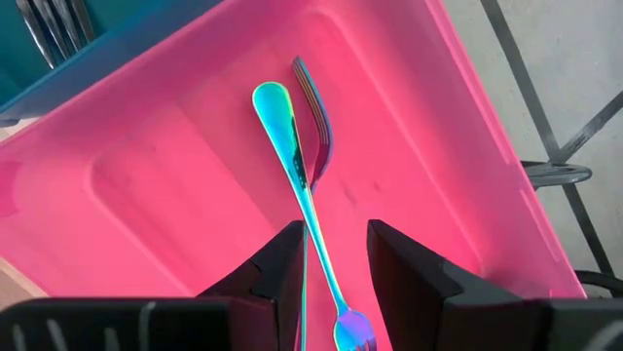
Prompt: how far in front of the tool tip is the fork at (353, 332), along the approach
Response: Projected onto the approach axis, the distance from the fingertips to the fork at (353, 332) comes to 55 millimeters.

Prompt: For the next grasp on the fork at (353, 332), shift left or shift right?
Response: Relative to the end effector, the fork at (353, 332) falls on the right.

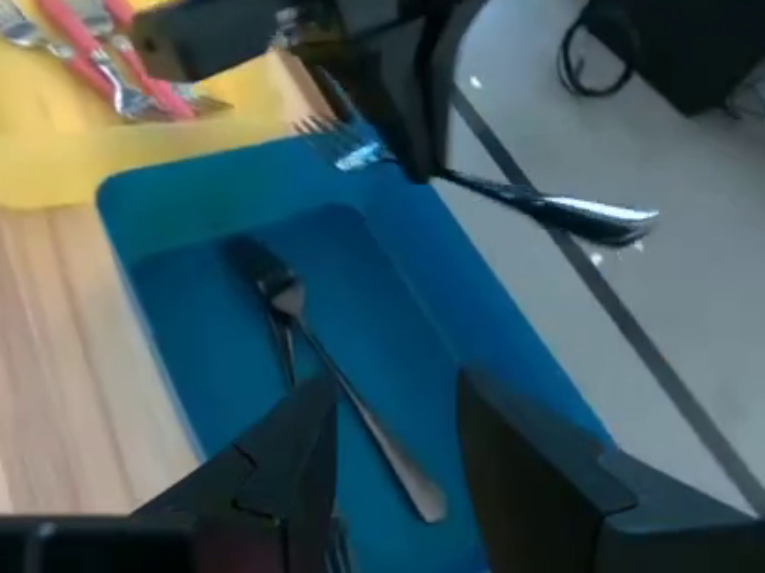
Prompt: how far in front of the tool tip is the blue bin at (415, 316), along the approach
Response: Projected onto the approach axis, the distance from the fingertips to the blue bin at (415, 316) comes to 263 millimeters.

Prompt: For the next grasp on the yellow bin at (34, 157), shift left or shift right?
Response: Relative to the end effector, the yellow bin at (34, 157) falls on the left.

